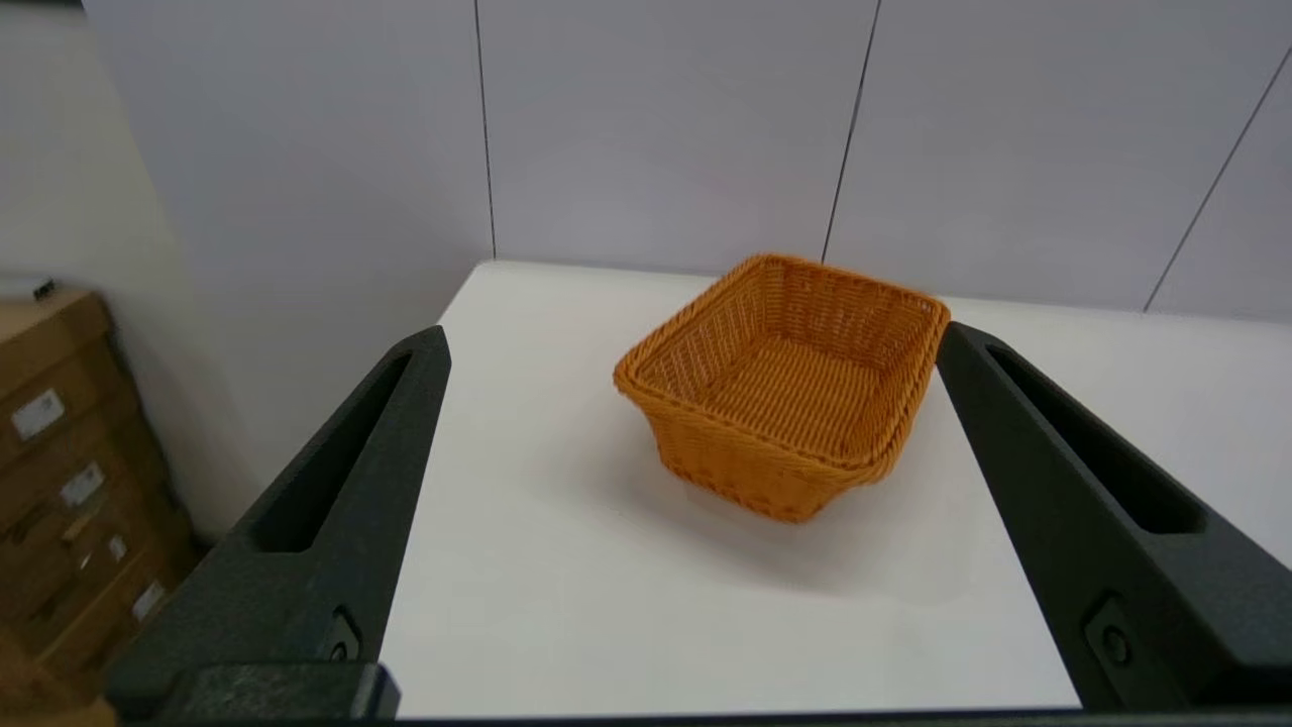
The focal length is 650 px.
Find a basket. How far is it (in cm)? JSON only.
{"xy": [773, 382], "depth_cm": 60.1}
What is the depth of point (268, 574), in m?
0.071
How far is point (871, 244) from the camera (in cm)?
74.9
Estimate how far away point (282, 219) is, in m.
0.733
